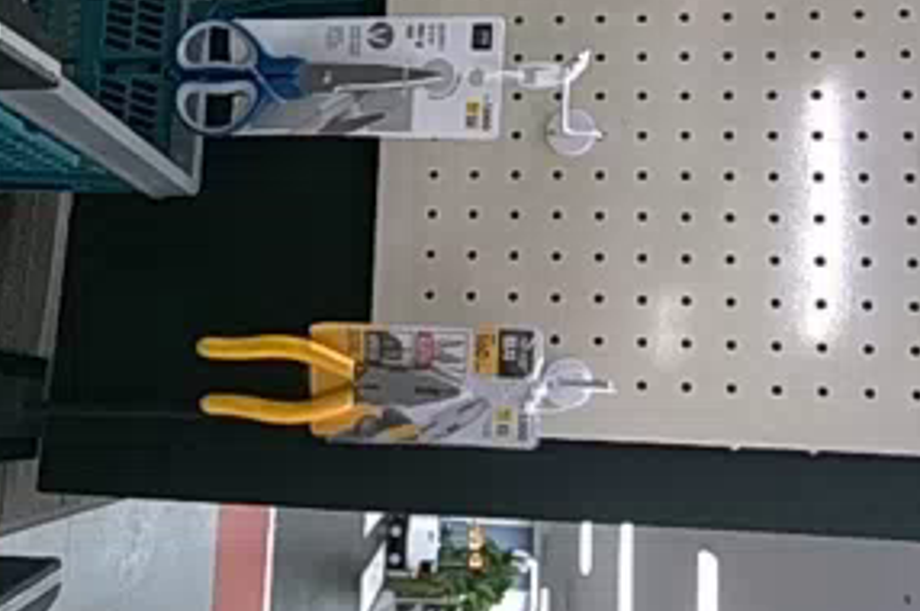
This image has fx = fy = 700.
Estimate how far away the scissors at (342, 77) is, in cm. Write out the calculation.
Physical size ≈ 16.4 cm
Edges: (181, 77), (442, 77)
Size in the image = 442 - 181 = 261 px
Distance = focal length * physical size / size in the image = 700 * 16.4 / 261 = 44.0 cm
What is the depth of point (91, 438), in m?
0.55
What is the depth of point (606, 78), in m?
0.49
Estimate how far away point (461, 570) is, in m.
3.03
